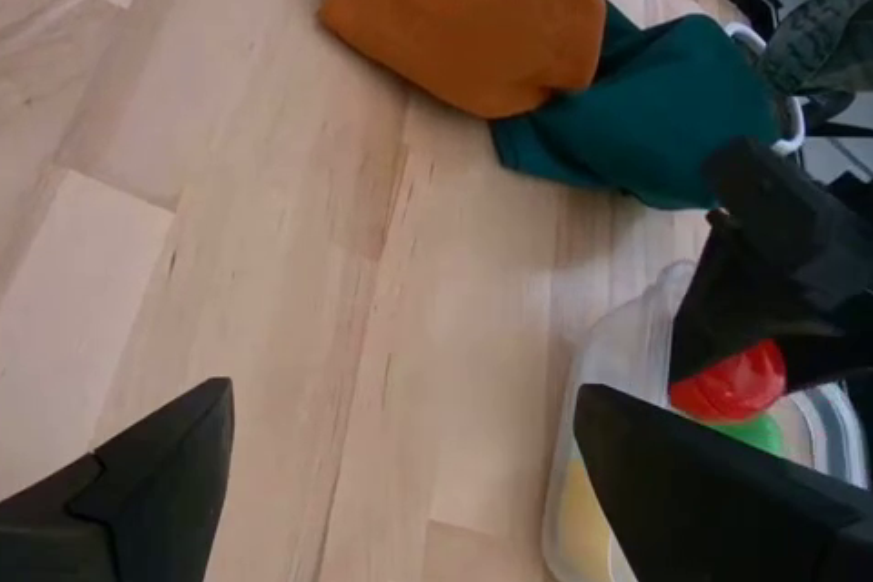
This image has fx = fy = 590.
From this vantage point, how far off is the teal cloth near (628, 135) in inches? -> 13.2 inches
Work out how far left or right the teal cloth near (628, 135) is from the claw. In inches, please. -> 5.8 inches right
Please estimate how far the orange cloth near (490, 37) lies ahead of the gripper tips along its pointing axis. In inches, please. -> 8.8 inches
Give me the side offset to the orange cloth near (490, 37), measured from the fingertips. In inches, please. -> 2.3 inches right
vertical offset, wrist-cam image, gripper line to the orange cloth near (490, 37)
In inches, please. -> 3.1 inches up
